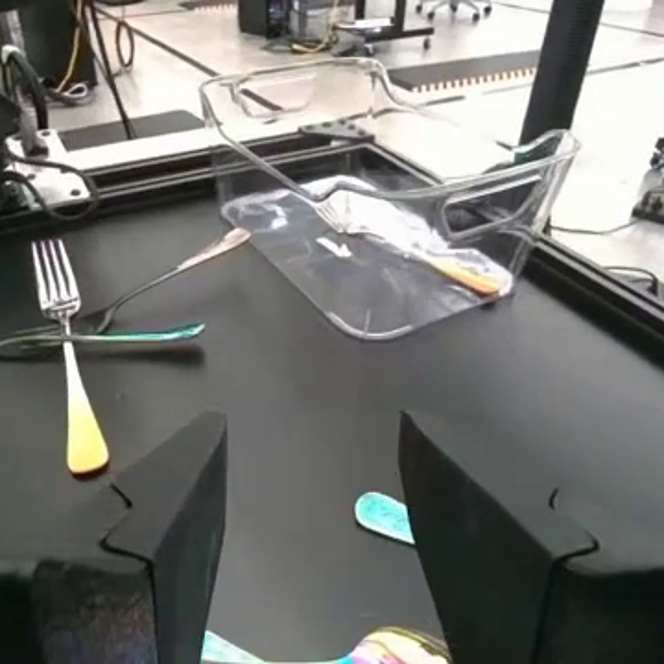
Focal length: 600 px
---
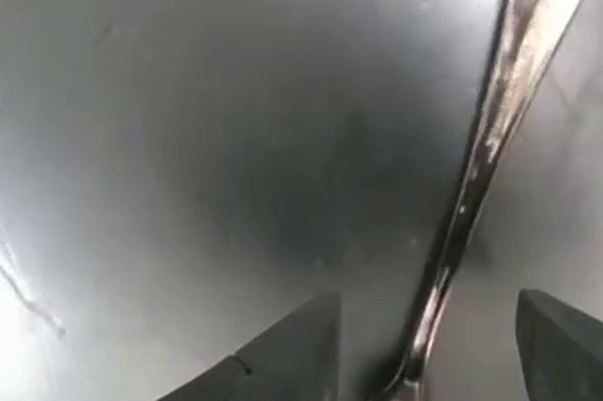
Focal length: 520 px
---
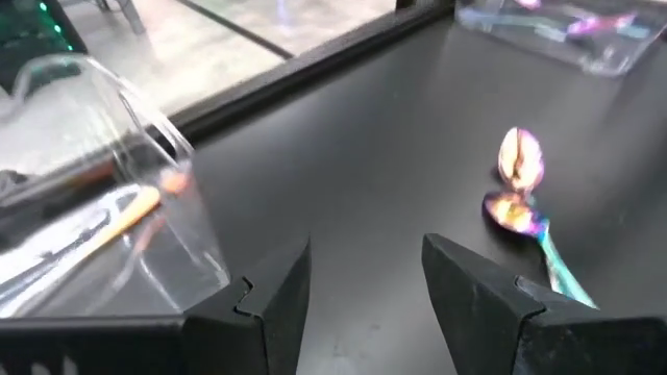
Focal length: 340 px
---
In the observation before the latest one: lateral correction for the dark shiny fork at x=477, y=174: Right.
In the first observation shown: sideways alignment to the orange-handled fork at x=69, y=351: 0.130 meters left.
